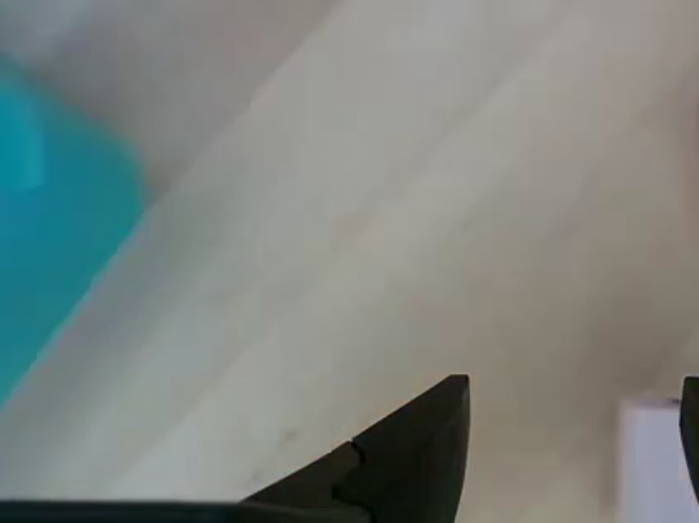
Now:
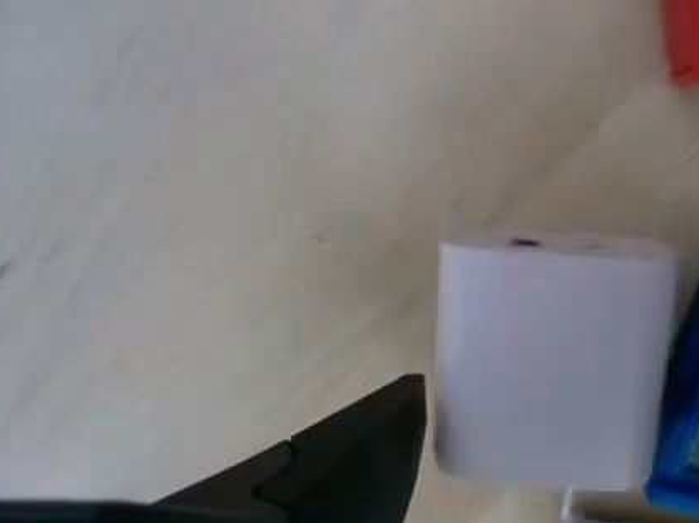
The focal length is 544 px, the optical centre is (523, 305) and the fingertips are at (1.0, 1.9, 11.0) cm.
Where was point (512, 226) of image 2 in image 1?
[656, 388]
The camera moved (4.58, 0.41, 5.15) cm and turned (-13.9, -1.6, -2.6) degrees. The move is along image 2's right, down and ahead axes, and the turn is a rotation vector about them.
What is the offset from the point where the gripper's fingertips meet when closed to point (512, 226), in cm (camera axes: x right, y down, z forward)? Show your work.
In image 1: (656, 388)
Lens distortion: small
With the camera's turn undone = (656, 388) rotated by (13.9, 1.6, 2.6) degrees = (670, 262)
Disparity in x = 670 − 512 = 158 px
Pixels from centre = 670 − 523 = 147 px
Depth = (focal length × move right − pixels from centre × move ahead) / disparity = (544 × 4.58 − 147 × 5.15) / 158 = (2491.52 − 757.05) / 158 = 1734.47 / 158 = 11.0 cm
Right of the camera = (x − centre x) × depth / focal length = (512 − 523) × 11.0 / 544 = -0.2 cm
Down from the camera = (y − centre y) × depth / focal length = (226 − 305) × 11.0 / 544 = -1.6 cm
From the fingertips = (right, down, depth) − fingertips = (-0.2, -1.6, 11.0) − (1.0, 1.9, 11.0) = (-1.2, -3.5, 0.0) cm
Between the fingers? no
